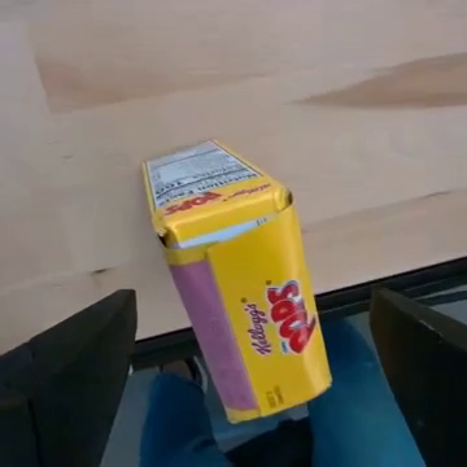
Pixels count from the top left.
sideways and up-down gripper shift to the yellow cereal box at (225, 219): left: 0.4 inches, up: 0.8 inches
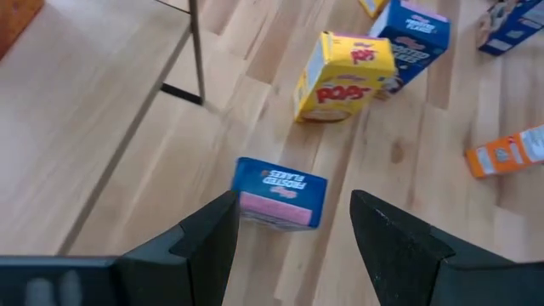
sideways and up-down gripper shift to the yellow cereal box at (350, 66): right: 2.5 inches, up: 1.8 inches
